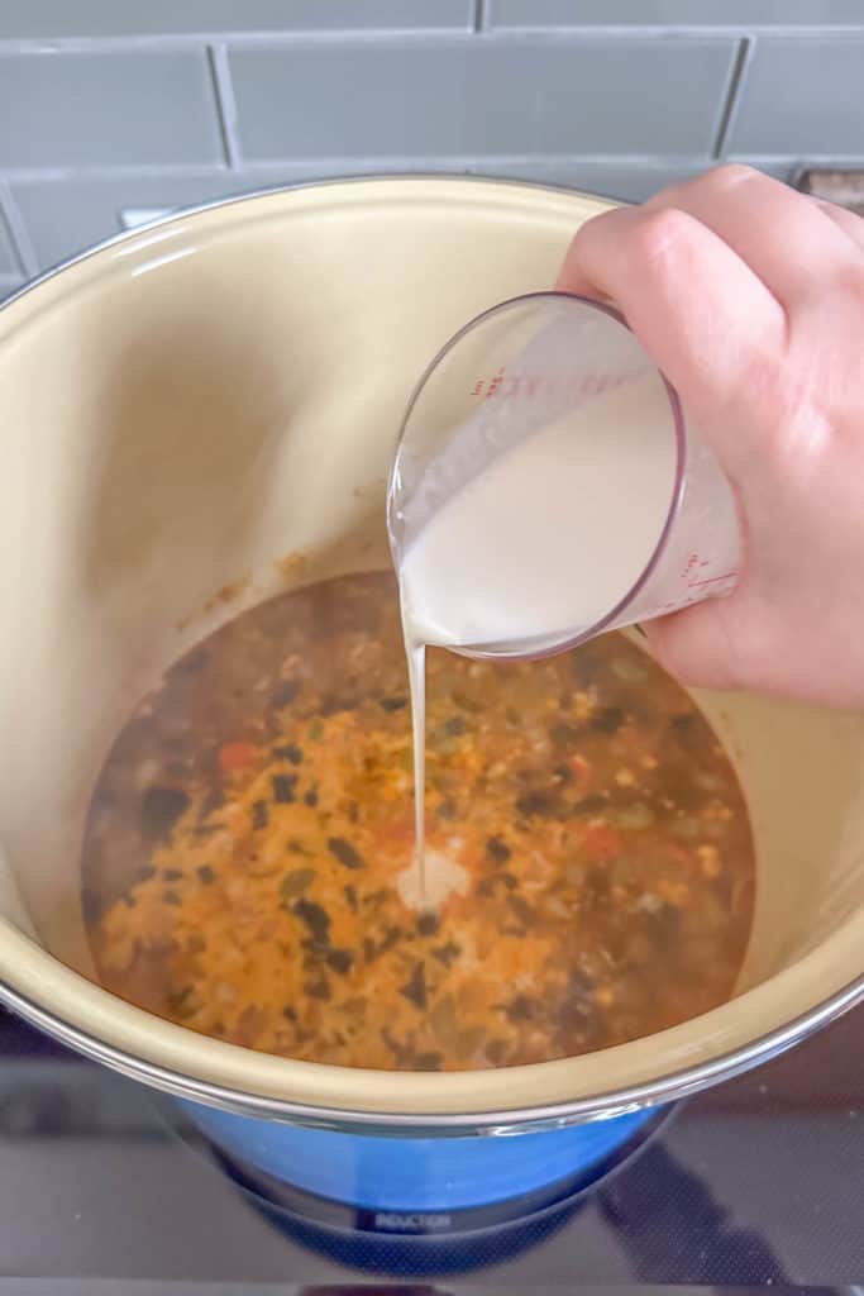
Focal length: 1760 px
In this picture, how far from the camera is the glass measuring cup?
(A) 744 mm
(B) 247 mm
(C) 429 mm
C

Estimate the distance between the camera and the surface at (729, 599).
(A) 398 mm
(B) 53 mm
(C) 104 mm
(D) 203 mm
A

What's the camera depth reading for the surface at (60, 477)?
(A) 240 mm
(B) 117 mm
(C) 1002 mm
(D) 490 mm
D

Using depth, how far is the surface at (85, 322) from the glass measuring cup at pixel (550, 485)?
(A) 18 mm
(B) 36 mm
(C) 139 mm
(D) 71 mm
C

